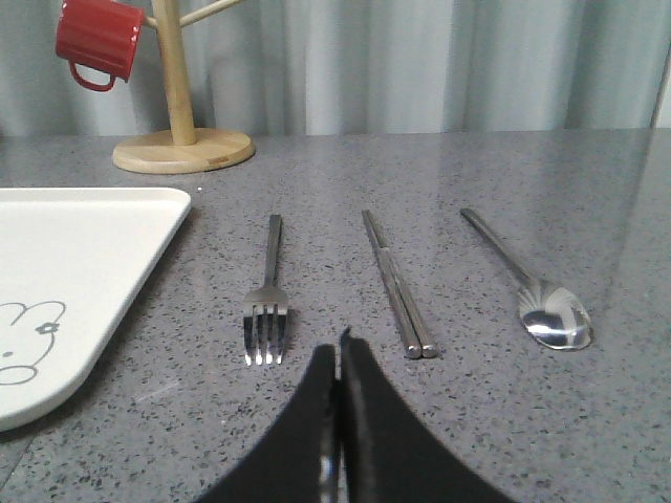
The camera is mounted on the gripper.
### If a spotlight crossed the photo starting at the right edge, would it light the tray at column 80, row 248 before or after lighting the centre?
after

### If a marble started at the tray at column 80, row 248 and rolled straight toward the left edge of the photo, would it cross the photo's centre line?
no

